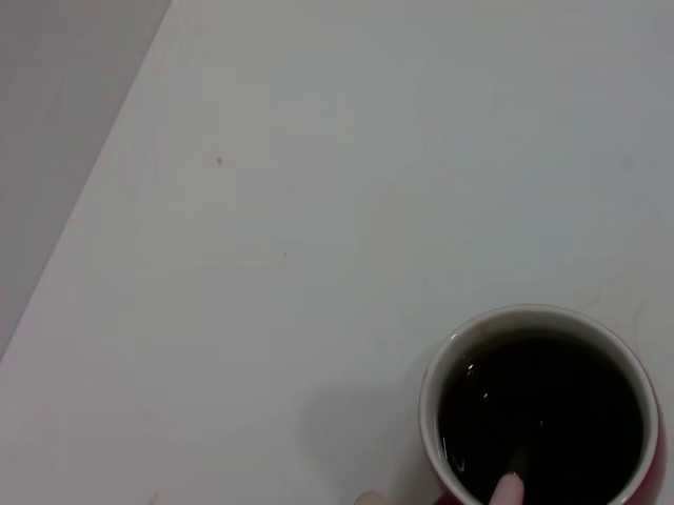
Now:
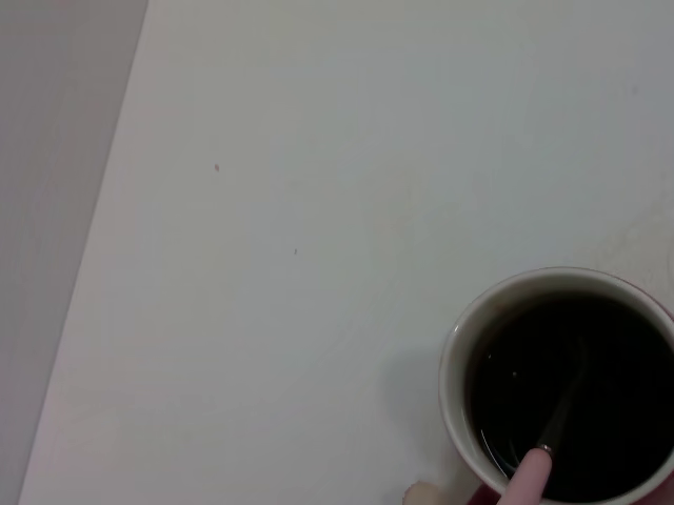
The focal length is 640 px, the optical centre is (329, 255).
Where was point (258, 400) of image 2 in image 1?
[224, 390]
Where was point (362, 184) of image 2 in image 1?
[361, 202]
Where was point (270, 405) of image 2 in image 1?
[235, 397]
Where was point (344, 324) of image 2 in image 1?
[322, 331]
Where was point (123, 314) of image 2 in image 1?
[100, 285]
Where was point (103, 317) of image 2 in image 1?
[78, 285]
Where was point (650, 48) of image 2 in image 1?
[647, 129]
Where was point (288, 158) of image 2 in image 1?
[292, 164]
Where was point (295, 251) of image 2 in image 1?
[285, 254]
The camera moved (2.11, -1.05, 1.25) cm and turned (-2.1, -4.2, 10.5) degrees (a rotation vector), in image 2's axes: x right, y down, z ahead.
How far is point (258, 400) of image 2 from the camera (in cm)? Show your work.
In image 1: (224, 390)
Lens distortion: small
Without the rotation = (224, 390) rotated by (2.1, 4.2, -10.5) degrees = (296, 377)
Disparity in x = 296 − 258 = 38 px
Pixels from centre = 296 − 329 = -33 px
Depth = (focal length × move right − pixels from centre × move ahead) / disparity = (640 × 2.11 − (-33) × 1.25) / 38 = (1350.4 − (-41.25)) / 38 = 1391.65 / 38 = 36.6 cm
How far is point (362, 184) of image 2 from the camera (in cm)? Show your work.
In image 1: (361, 202)
Lens distortion: small
Without the rotation = (361, 202) rotated by (2.1, 4.2, -10.5) degrees = (396, 169)
Disparity in x = 396 − 362 = 34 px
Pixels from centre = 396 − 329 = 67 px
Depth = (focal length × move right − pixels from centre × move ahead) / disparity = (640 × 2.11 − 67 × 1.25) / 34 = (1350.4 − 83.75) / 34 = 1266.65 / 34 = 37.3 cm
